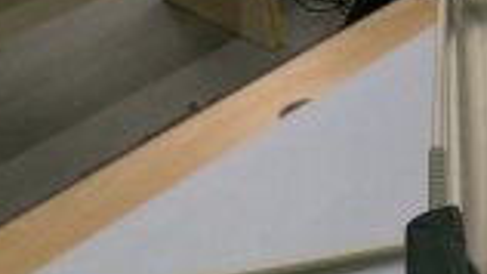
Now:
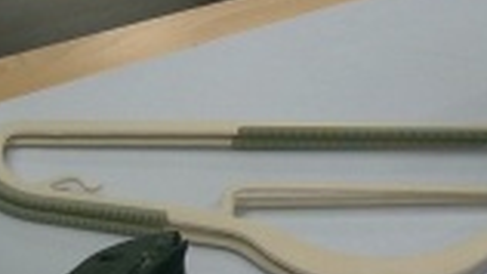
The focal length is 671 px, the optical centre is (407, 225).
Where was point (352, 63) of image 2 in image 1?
[315, 178]
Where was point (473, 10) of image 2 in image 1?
[419, 93]
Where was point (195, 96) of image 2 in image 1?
[183, 244]
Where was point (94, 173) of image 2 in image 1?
out of view
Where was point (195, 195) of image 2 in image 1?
out of view
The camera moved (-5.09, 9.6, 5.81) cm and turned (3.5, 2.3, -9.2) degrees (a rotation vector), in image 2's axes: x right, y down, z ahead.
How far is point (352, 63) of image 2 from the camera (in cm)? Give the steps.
Same point in image 1: (315, 178)
Lens distortion: small
Without the rotation = (315, 178) rotated by (-3.5, -2.3, 9.2) degrees = (293, 202)
Parallax in y = 202 − 63 = 139 px
Pixels from centre = 202 − 225 = -23 px
Depth = (focal length × move down − pixels from centre × move ahead) / parallax = (671 × 9.6 − (-23) × 5.81) / 139 = (6441.6 − (-133.63)) / 139 = 6575.23 / 139 = 47.3 cm
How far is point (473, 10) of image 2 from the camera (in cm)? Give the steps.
Same point in image 1: (419, 93)
Lens distortion: small
Without the rotation = (419, 93) rotated by (-3.5, -2.3, 9.2) degrees = (410, 136)
Parallax in y = 136 − 10 = 126 px
Pixels from centre = 136 − 225 = -89 px
Depth = (focal length × move down − pixels from centre × move ahead) / parallax = (671 × 9.6 − (-89) × 5.81) / 126 = (6441.6 − (-517.09)) / 126 = 6958.69 / 126 = 55.2 cm
